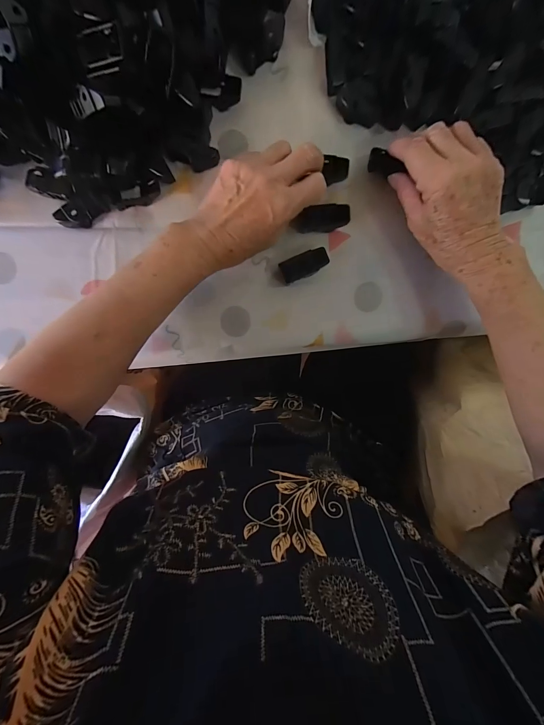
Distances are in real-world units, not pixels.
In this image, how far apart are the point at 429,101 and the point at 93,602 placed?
1.612 ft

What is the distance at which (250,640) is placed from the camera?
162 millimetres

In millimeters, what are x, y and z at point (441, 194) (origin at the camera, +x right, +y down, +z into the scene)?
(143, -142, 260)

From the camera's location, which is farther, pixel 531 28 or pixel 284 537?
pixel 531 28

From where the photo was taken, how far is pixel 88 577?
0.594ft

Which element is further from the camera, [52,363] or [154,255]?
[154,255]

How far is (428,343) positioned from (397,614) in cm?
40.2

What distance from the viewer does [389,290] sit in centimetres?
33.3

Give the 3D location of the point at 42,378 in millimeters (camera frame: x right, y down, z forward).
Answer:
(-169, 12, 228)

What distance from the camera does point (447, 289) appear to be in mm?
328

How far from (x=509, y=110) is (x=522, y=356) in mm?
233

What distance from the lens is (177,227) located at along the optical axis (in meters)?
0.270

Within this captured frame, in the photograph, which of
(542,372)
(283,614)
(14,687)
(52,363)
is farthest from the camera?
(542,372)

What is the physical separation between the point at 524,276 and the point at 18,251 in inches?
18.93

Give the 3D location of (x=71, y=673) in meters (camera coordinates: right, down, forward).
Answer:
(-0.095, 0.148, 0.146)

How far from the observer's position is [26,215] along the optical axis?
0.313 metres

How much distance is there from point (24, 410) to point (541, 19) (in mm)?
547

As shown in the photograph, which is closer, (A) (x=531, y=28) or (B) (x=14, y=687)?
(B) (x=14, y=687)

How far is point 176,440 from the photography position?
1.273ft

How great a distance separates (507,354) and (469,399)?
134 mm

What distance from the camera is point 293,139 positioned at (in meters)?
0.325

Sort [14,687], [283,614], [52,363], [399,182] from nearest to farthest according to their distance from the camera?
[14,687]
[283,614]
[52,363]
[399,182]

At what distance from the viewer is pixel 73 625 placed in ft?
0.525
